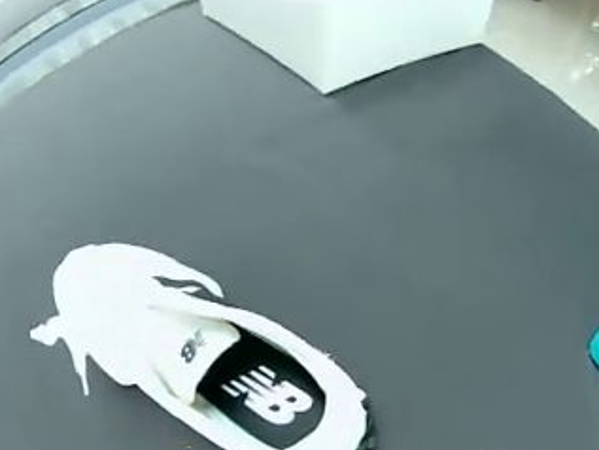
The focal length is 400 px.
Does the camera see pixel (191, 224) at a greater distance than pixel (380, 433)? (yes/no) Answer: yes
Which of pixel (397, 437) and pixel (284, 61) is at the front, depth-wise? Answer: Measured from the camera, the closer of pixel (397, 437) and pixel (284, 61) is pixel (397, 437).
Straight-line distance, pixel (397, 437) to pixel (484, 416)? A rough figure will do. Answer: distance from pixel (397, 437) to pixel (484, 416) is roughly 7 cm
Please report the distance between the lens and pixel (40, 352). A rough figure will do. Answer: From where the picture was taken, pixel (40, 352) is about 32 cm away.
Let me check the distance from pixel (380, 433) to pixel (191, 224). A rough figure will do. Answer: The 3D distance between pixel (380, 433) and pixel (191, 224) comes to 26 cm.
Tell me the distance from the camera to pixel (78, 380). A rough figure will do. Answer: The distance from the camera to pixel (78, 380) comes out to 30 cm.
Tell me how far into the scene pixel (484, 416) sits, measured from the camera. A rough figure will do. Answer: The distance from the camera to pixel (484, 416) comes out to 25 cm.
